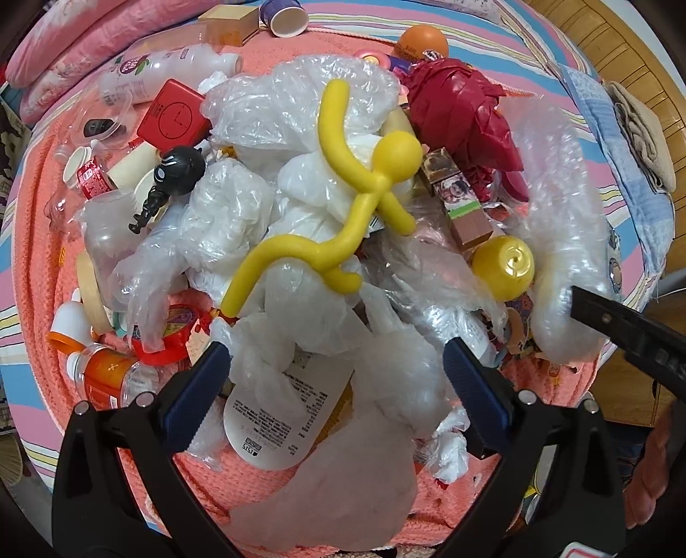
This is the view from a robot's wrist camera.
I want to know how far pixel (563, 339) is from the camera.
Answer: ~4.9 inches
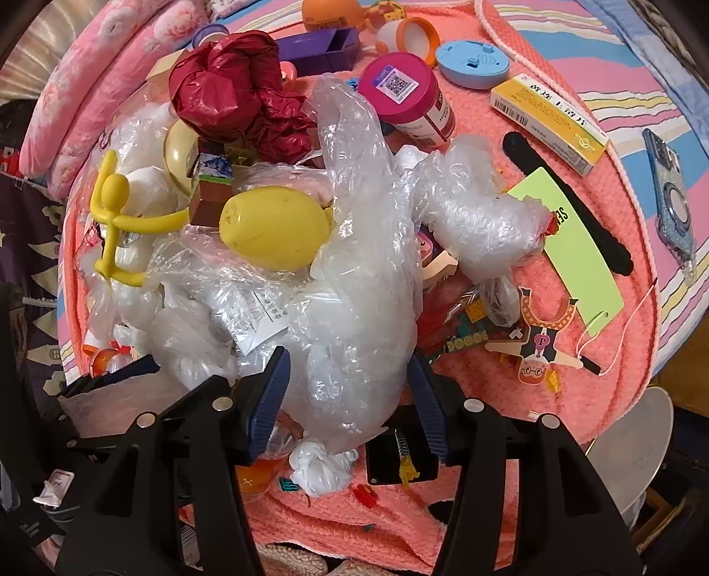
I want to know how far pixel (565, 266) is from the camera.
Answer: ~6.3 inches
